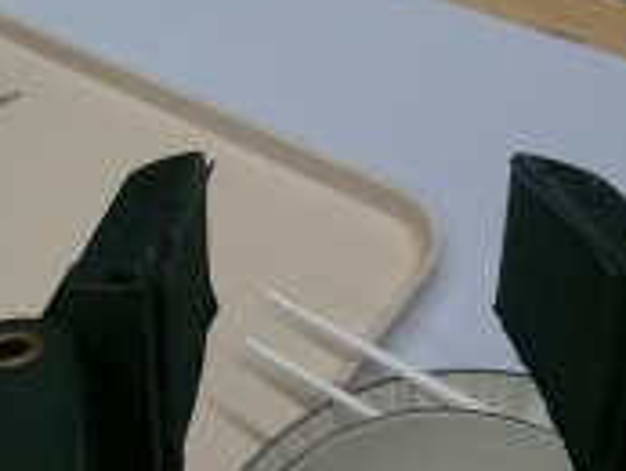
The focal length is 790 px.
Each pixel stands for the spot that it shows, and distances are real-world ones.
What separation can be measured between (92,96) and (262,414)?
0.217 meters

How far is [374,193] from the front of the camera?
0.355 m

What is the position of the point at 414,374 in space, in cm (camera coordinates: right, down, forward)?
(3.3, 4.5, 26.3)

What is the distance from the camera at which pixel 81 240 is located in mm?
349

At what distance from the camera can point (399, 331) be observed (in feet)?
1.034

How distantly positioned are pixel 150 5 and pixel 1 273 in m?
0.219

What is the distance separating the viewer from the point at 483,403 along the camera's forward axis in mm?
267

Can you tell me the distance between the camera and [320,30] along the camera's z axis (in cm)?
45.6

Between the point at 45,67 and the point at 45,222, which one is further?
the point at 45,67

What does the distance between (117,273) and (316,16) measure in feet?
1.364

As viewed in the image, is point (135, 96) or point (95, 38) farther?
point (95, 38)

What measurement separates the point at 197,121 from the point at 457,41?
0.516 ft

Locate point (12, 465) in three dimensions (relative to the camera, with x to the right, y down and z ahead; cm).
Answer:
(-2.2, 1.6, 5.7)

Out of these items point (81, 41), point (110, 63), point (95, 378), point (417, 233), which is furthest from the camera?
point (81, 41)

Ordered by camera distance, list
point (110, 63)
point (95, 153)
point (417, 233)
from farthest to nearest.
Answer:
point (110, 63) → point (95, 153) → point (417, 233)

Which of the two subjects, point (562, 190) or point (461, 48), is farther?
point (461, 48)

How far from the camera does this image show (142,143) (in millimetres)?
393

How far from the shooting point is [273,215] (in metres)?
0.357

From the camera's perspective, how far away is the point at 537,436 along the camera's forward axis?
20.5 centimetres

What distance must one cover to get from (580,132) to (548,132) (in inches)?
0.63

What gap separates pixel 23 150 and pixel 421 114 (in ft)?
0.667

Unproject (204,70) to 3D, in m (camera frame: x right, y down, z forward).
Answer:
(-0.061, -0.092, 0.435)

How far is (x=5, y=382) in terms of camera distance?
0.215 feet
